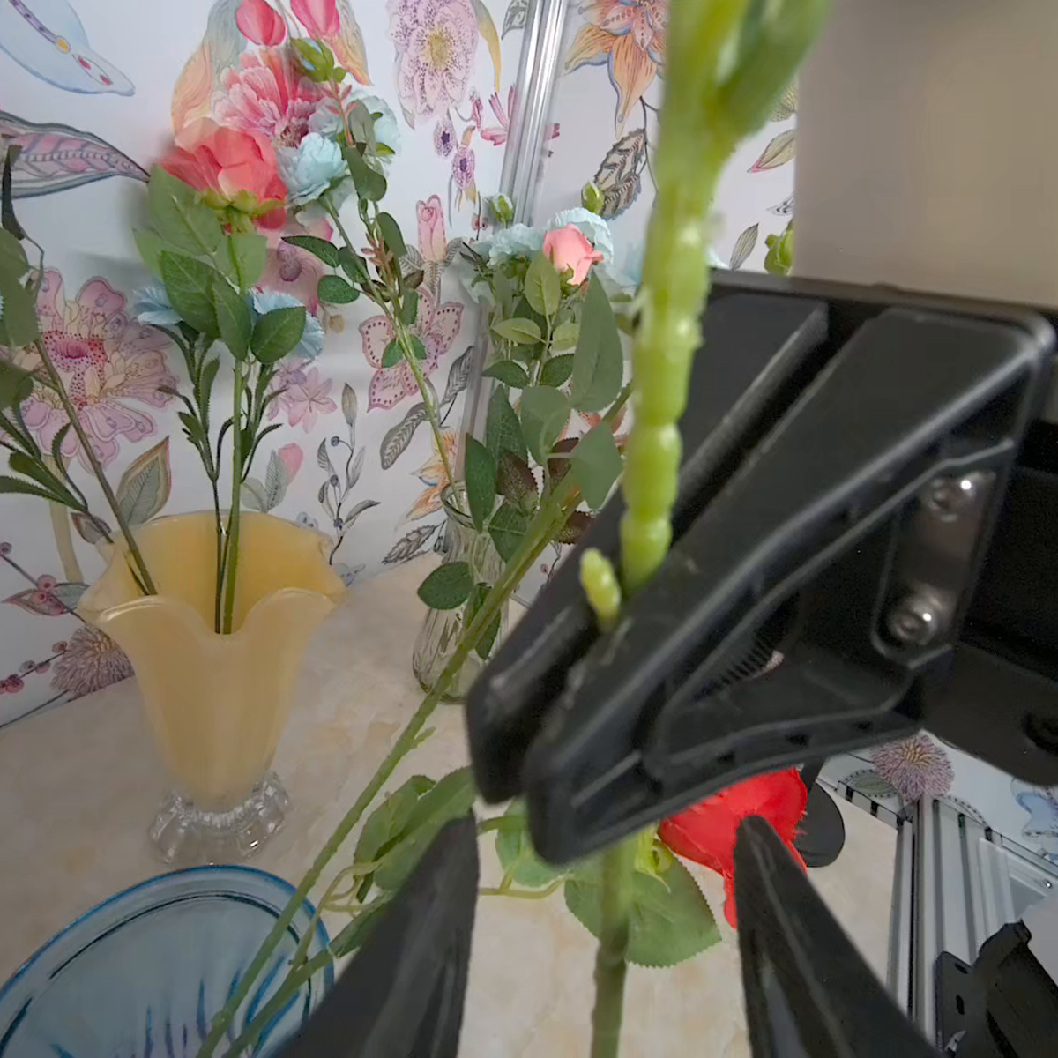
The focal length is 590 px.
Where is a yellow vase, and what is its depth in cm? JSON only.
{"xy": [213, 681], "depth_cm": 35.8}
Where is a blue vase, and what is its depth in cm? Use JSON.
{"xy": [125, 986], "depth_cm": 21.2}
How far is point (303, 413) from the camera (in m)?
0.645
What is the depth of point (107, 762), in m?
0.488
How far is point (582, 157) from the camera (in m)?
0.753
